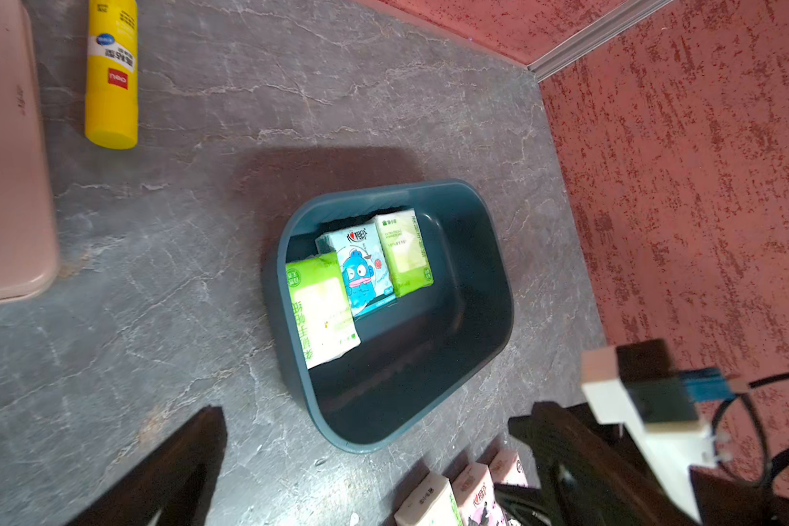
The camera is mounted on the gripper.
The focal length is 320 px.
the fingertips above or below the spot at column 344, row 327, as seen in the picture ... Below
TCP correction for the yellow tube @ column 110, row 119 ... Left 0.159 m / up 0.061 m
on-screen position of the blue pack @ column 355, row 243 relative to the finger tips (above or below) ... Above
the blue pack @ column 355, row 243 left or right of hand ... Left
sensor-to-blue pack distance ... 0.273 m
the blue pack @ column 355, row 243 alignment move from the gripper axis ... Left 0.019 m / down 0.039 m
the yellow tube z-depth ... 0.191 m
